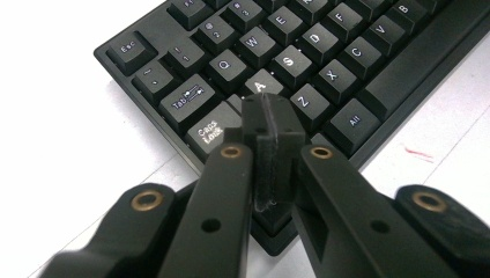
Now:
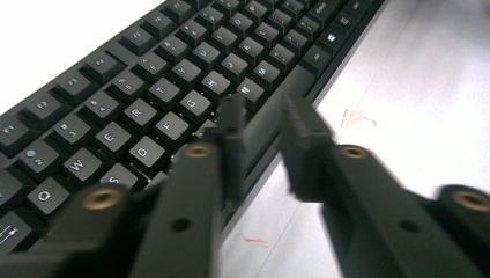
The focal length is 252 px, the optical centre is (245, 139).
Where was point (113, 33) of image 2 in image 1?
out of view
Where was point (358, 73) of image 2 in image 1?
out of view
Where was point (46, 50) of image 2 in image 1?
out of view
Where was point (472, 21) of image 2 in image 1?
out of view
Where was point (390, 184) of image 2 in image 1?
on the gripper
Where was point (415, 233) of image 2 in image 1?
on the gripper
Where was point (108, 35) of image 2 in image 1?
out of view
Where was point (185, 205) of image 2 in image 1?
on the gripper
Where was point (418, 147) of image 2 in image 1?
out of view
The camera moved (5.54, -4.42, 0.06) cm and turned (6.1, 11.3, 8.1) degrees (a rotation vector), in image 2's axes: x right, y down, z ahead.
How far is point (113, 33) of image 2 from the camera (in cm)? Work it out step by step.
Match in image 1: out of view, so can't triangulate
Depth by eye ≈ 18.6 cm
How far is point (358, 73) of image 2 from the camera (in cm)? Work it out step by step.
Match in image 1: out of view, so can't triangulate
Depth by eye ≈ 19.6 cm
